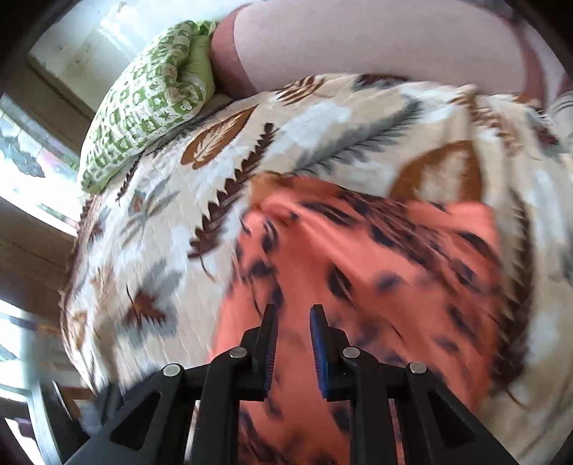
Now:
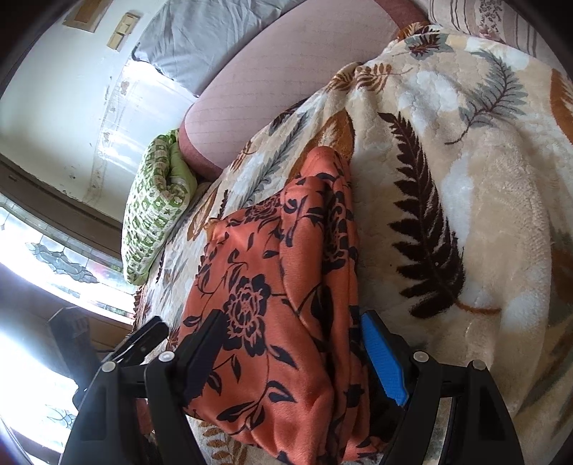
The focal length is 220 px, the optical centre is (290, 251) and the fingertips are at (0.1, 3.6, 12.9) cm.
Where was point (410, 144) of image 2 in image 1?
[529, 247]
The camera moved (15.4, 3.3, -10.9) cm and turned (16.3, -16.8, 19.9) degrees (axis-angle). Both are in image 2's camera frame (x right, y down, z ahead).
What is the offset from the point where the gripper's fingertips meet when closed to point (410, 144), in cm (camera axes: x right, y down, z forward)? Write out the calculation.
Same point in image 1: (529, 247)
Lens distortion: too large to triangulate
Depth by eye ≈ 16.9 cm
Right of the camera ≈ 11.4 cm
Down from the camera ≈ -10.2 cm
From the fingertips = (right, down, depth) − fingertips = (11.4, -10.2, 16.9) − (0.1, 3.6, 12.9) = (11.3, -13.8, 4.0) cm
Would closing now pinch that exact spot? no
